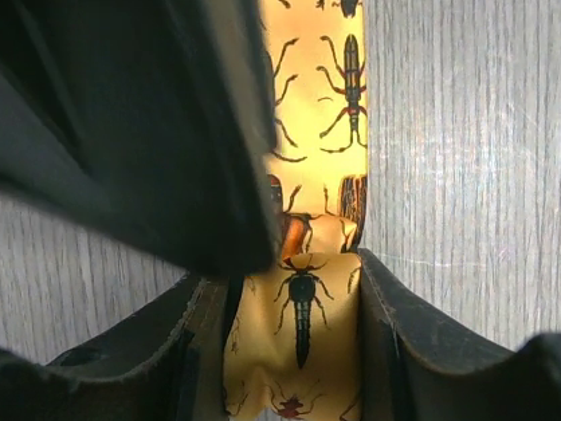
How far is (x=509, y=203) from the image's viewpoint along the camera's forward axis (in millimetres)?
151

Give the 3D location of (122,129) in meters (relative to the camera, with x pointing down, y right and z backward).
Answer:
(-0.010, -0.019, -0.064)

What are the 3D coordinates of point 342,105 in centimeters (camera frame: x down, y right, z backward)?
(-2.4, 1.4, -11.8)

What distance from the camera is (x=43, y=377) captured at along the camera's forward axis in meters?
0.042

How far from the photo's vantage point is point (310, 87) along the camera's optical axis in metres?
0.117

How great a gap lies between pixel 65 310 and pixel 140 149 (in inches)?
4.45

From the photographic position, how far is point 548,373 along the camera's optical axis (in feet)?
0.122

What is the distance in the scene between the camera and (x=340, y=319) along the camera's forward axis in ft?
0.364

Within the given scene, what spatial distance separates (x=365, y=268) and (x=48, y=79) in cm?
7.9

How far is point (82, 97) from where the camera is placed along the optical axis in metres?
0.062

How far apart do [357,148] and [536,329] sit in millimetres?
85

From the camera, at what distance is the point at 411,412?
69 mm

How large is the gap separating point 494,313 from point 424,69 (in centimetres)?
7.5

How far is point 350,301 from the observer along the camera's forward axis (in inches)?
4.42

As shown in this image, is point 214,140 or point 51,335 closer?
point 214,140

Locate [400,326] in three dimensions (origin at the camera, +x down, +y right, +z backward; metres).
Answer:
(0.019, 0.020, -0.087)

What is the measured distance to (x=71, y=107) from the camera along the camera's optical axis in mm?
64

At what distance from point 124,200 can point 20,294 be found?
0.348ft

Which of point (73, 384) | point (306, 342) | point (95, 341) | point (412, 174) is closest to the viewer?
point (73, 384)

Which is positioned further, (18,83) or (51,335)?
(51,335)

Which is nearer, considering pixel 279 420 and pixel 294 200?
pixel 294 200

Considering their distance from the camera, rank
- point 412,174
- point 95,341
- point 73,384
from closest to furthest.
point 73,384, point 95,341, point 412,174
